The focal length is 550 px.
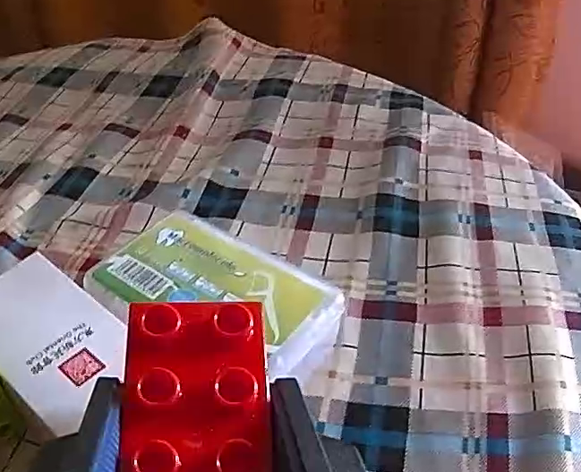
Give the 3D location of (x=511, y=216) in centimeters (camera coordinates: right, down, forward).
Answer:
(10.2, -0.9, 23.8)

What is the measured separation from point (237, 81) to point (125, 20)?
0.379 m

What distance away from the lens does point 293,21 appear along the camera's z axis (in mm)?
580

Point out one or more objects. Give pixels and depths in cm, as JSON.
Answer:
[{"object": "round table", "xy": [500, 262], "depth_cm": 21.7}, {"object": "red eight-stud brick", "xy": [194, 442], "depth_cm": 10.1}]

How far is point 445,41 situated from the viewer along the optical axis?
0.556 metres

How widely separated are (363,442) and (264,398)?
2.62 inches

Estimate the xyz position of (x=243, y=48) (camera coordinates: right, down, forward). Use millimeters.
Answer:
(-29, -131, 368)

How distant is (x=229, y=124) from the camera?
0.305 m

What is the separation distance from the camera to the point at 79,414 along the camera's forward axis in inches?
5.38

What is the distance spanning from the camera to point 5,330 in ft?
0.515

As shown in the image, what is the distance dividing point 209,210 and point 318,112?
0.100 meters

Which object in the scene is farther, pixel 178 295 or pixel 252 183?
pixel 252 183

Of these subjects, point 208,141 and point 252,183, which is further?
point 208,141

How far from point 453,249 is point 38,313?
0.162 m

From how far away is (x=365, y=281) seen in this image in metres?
0.215

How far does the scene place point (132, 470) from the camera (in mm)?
93

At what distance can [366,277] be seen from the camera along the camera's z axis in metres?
0.217

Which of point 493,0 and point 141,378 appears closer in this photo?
point 141,378
